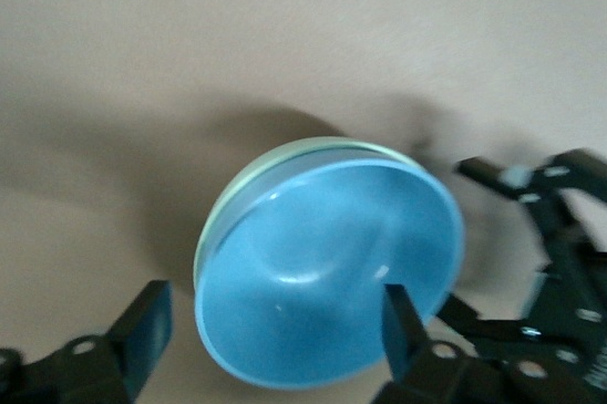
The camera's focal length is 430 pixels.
Measured along the approach axis, the fingertips are short of the blue bowl near 335,279 by 8.7 cm.
For alignment with the blue bowl near 335,279, the direction of travel is right.
